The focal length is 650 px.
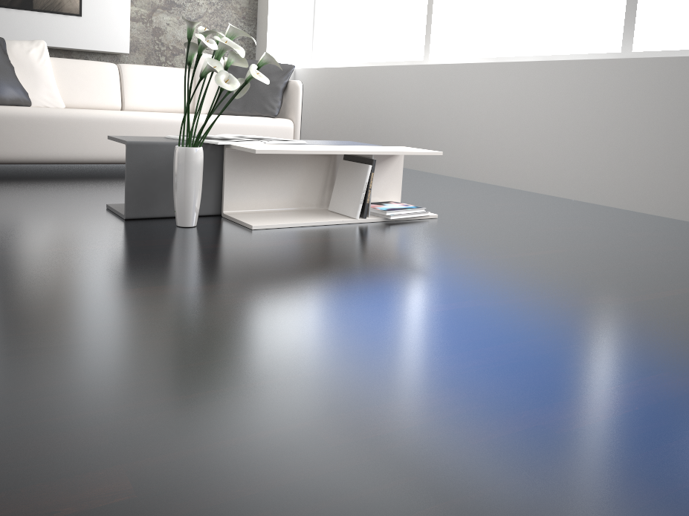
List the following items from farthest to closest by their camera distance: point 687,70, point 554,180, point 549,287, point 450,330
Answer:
point 554,180 → point 687,70 → point 549,287 → point 450,330

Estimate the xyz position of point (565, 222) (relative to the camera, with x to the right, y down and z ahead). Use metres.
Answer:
(1.08, -0.18, 3.21)

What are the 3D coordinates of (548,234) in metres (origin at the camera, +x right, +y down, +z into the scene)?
(0.89, -0.10, 2.86)

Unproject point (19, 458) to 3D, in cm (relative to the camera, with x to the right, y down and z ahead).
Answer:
(-45, 27, 94)

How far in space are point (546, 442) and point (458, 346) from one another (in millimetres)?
406

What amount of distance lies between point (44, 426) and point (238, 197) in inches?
73.0

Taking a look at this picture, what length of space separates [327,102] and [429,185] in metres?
2.56

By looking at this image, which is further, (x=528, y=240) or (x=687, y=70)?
(x=687, y=70)

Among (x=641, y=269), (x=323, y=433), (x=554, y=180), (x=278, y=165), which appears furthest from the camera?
(x=554, y=180)

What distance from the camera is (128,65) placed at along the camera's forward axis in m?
4.54

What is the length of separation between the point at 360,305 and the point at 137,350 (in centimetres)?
59

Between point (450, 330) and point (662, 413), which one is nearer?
point (662, 413)

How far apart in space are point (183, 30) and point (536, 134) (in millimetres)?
4077

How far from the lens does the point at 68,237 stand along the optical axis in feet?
7.38

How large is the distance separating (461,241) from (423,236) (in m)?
0.15

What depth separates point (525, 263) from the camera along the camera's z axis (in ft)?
7.46

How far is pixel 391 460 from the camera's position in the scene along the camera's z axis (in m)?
0.99

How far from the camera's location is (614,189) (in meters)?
3.84

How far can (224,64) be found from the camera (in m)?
2.48

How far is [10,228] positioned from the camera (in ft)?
7.64

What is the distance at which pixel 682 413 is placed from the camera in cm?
120

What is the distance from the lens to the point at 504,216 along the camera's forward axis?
3.27 metres

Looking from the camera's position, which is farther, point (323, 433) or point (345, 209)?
point (345, 209)
